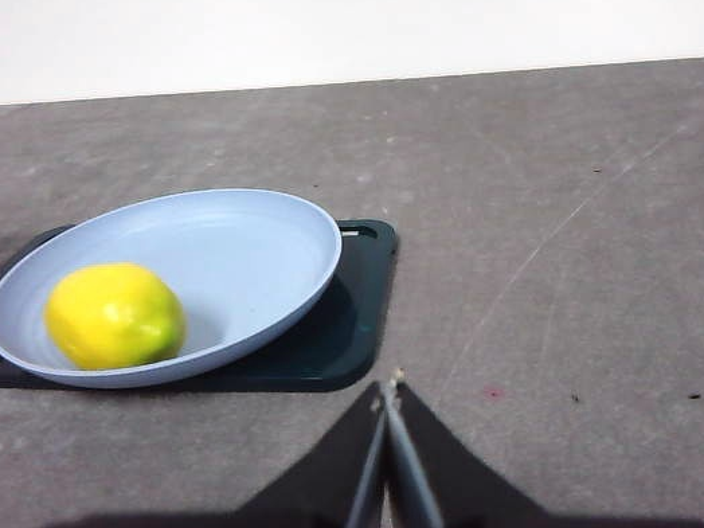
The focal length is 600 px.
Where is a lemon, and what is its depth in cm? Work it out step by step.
Pixel: (112, 315)
Edge pixels: (108, 263), (119, 366)
Span in the image = sqrt((119 - 108)^2 + (366 - 263)^2) = 104 px
Real span: about 5.2 cm
Depth = focal length * real span / span in the image = 600 * 5.2 / 104 = 30.0 cm
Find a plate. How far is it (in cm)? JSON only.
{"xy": [254, 257], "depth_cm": 38.9}
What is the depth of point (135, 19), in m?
0.708
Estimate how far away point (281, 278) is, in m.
0.364
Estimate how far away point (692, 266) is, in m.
0.355
